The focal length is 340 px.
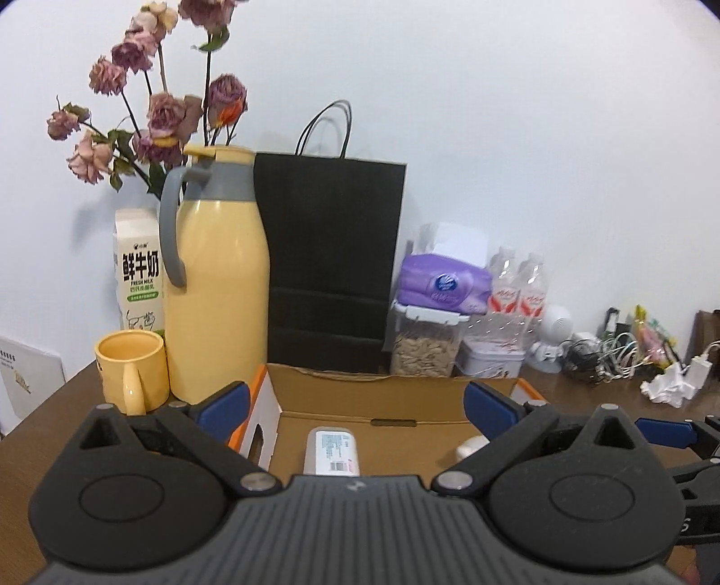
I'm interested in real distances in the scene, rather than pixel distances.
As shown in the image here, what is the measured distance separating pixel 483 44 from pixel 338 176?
425 mm

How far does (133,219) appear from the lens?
41.2 centimetres

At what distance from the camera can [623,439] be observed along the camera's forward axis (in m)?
0.065

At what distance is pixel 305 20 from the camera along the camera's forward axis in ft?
1.535

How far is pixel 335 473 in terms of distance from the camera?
215mm

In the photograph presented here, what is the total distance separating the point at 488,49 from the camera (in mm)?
487

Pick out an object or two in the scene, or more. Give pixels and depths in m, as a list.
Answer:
- white labelled bottle (333, 452): 0.238 m
- milk carton (140, 275): 0.418 m
- yellow thermos jug (216, 279): 0.343 m
- yellow mug (131, 369): 0.304 m
- black paper bag (333, 257): 0.488 m

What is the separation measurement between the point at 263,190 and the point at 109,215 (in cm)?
39.4

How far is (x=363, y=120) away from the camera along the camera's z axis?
534mm

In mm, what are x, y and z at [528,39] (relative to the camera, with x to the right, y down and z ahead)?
(357, -547, 474)

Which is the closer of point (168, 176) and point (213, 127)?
point (168, 176)

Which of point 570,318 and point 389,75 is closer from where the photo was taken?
point 389,75

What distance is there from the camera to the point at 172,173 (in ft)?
0.912

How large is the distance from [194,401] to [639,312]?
95.5 cm

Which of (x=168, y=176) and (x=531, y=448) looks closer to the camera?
(x=531, y=448)

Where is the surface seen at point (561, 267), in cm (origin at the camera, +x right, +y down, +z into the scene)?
(43.0, -7.2, 61.6)

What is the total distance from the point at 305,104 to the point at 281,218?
9.20 inches

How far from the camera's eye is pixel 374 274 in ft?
1.610
